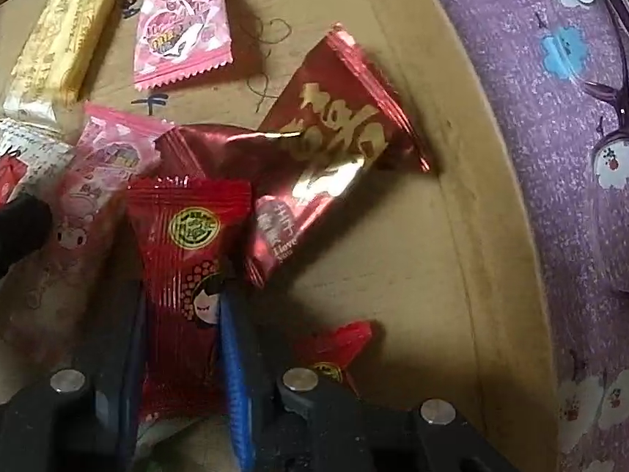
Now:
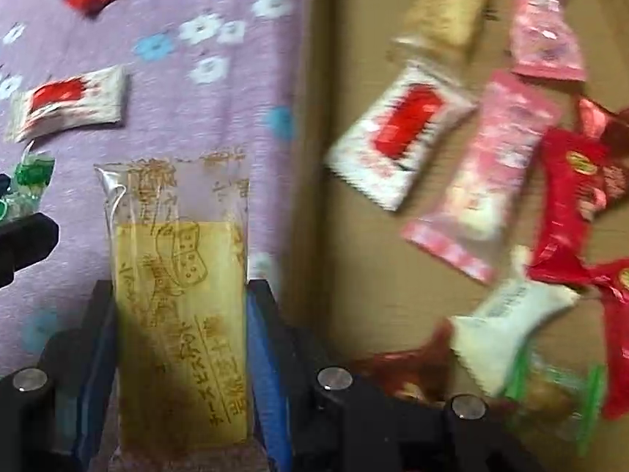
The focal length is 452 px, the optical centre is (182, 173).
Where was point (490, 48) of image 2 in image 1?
[117, 61]
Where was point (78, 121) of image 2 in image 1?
out of view
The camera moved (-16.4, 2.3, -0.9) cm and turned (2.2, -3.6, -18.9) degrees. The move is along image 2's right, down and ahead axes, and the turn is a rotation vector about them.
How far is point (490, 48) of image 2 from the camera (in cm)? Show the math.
Same point in image 1: (117, 61)
Lens distortion: too large to triangulate
Depth ≈ 19.3 cm
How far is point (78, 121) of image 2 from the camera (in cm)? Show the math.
Same point in image 1: out of view, so can't triangulate
Depth ≈ 24.8 cm
